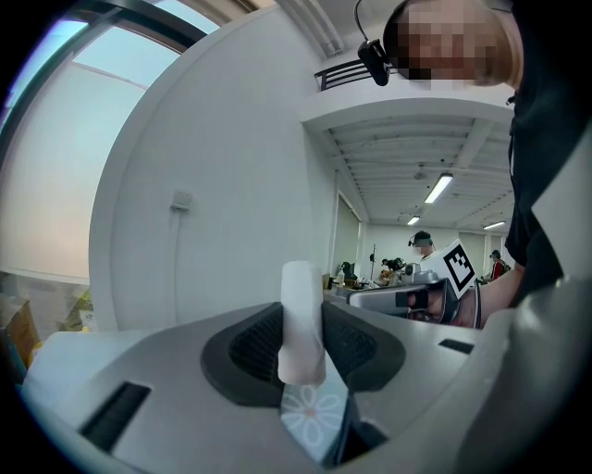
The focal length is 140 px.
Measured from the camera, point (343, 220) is 3162 mm away.
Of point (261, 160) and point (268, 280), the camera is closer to point (261, 160).
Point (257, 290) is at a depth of 948 mm.
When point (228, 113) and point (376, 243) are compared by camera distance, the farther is point (376, 243).
